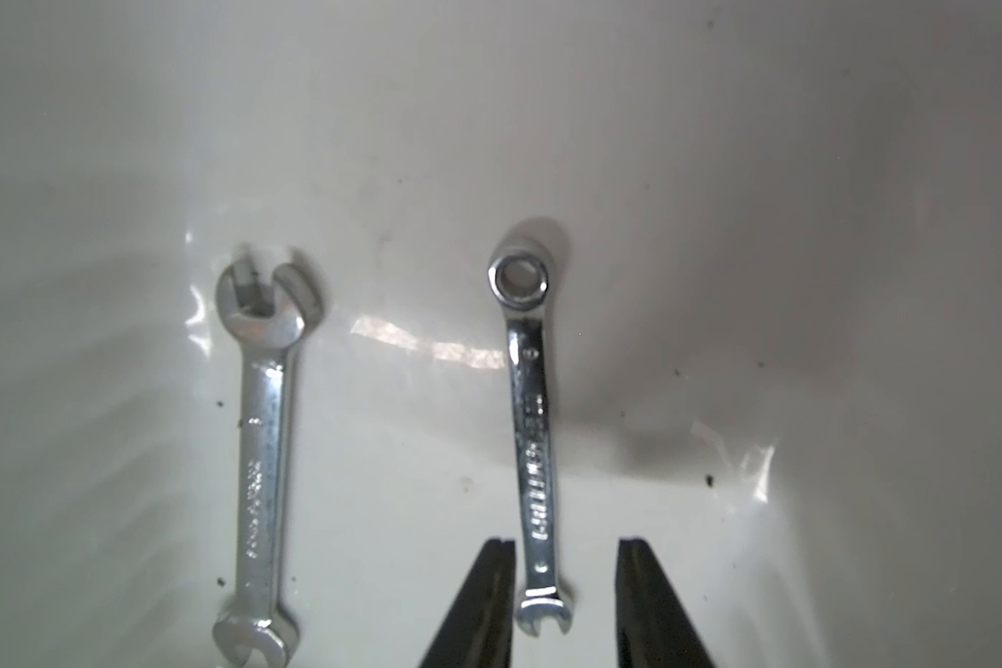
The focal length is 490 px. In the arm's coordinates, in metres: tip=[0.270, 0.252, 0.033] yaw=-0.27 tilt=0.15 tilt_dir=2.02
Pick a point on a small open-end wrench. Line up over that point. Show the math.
Small open-end wrench: at (271, 318)
Where the gripper would land: (565, 488)
Gap right in the image ≈ -0.064 m
Gap up in the image ≈ 0.039 m
Image right, in the arm's axes = (cos(yaw), sin(yaw)) = (cos(-0.27), sin(-0.27)) = (0.964, -0.267)
Image up, in the arm's axes = (-sin(yaw), cos(yaw)) = (0.267, 0.964)
Move = gap right · image right + gap up · image up = -0.064 · (0.964, -0.267) + 0.039 · (0.267, 0.964) = (-0.051, 0.055) m
Target = tip + move = (0.270, 0.252) + (-0.051, 0.055) = (0.219, 0.307) m
Distance to move = √((-0.051)² + 0.055²) = 0.075 m
Lined up already (within 0.02 m)? 0.075 ≥ 0.02, so no
